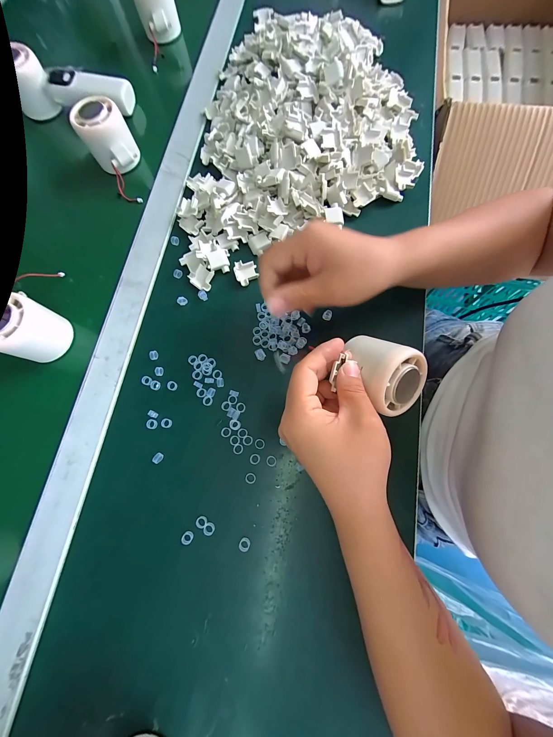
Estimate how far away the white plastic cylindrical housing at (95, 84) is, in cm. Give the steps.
Endpoints: (47, 85), (136, 98)
Real size: about 12.2 cm
Size in the image = sqrt((136 - 47)^2 + (98 - 85)^2) = 90 px
Focal length: about 260 px
Distance from the camera = focal length * real size / size in the image = 260 * 12.2 / 90 = 35.2 cm
